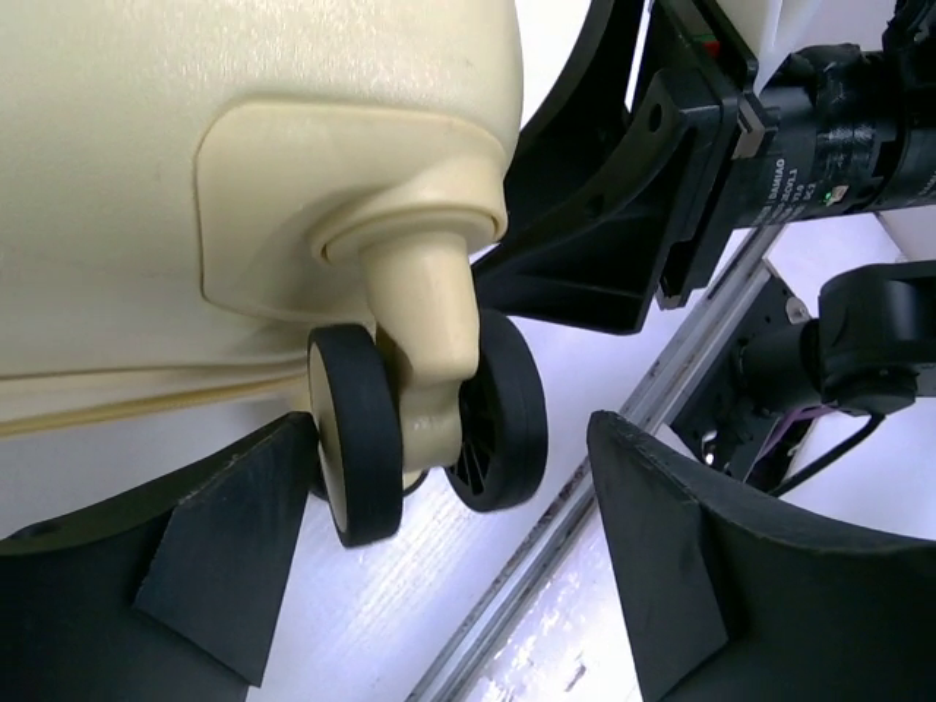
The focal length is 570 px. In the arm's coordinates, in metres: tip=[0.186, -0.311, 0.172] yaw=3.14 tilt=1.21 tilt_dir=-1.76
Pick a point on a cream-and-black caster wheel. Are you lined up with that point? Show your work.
Cream-and-black caster wheel: at (424, 424)
Where the gripper would land, going straight down: (449, 421)
Error right in the image: about -0.010 m
Error up in the image: about -0.003 m
Image right, in the arm's axes = (cos(yaw), sin(yaw)) = (cos(3.14), sin(3.14)) = (-1.000, 0.002)
Image up, in the arm's axes = (-sin(yaw), cos(yaw)) = (-0.002, -1.000)
Move = error right * image right + error up * image up = -0.010 * (-1.000, 0.002) + (-0.003) * (-0.002, -1.000) = (0.010, 0.003) m
New position = tip + move = (0.186, -0.311) + (0.010, 0.003) = (0.196, -0.308) m
Distance to move = sqrt(0.010^2 + 0.003^2) = 0.010 m
Lined up (within 0.02 m)? 0.010 < 0.02, so yes
